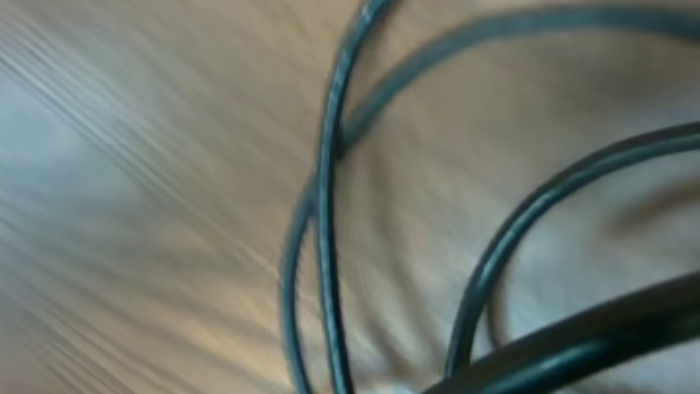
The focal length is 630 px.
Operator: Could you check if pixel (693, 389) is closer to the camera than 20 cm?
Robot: yep
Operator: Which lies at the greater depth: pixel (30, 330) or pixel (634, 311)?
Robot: pixel (30, 330)
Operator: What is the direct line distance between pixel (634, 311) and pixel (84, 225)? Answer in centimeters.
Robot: 18.3 cm
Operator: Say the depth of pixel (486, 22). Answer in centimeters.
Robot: 13.1 cm
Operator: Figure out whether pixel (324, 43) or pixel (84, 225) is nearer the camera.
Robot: pixel (324, 43)
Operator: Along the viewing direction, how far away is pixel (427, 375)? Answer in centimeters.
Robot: 15.0 cm
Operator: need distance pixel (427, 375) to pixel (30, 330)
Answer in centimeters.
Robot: 16.2 cm
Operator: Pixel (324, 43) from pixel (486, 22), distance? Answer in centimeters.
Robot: 4.0 cm
